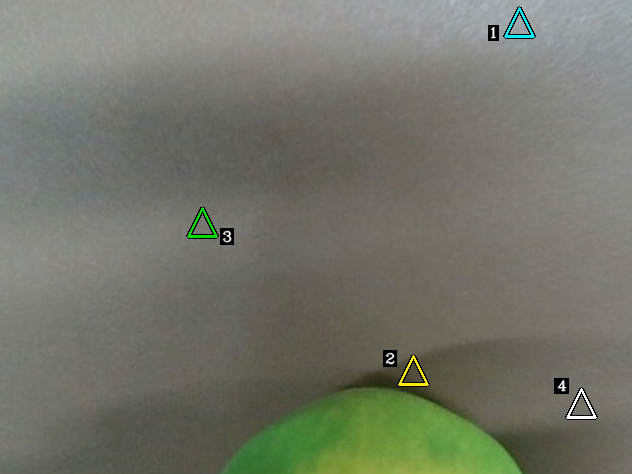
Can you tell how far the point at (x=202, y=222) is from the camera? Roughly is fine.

17 cm, roughly.

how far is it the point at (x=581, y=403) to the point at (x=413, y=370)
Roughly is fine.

Somewhere around 4 cm.

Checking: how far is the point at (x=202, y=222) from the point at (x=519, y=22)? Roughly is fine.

~8 cm

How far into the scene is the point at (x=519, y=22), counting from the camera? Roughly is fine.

The point at (x=519, y=22) sits about 15 cm away.

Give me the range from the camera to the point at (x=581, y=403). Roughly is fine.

17 cm from the camera.

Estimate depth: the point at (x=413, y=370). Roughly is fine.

Approximately 17 cm.

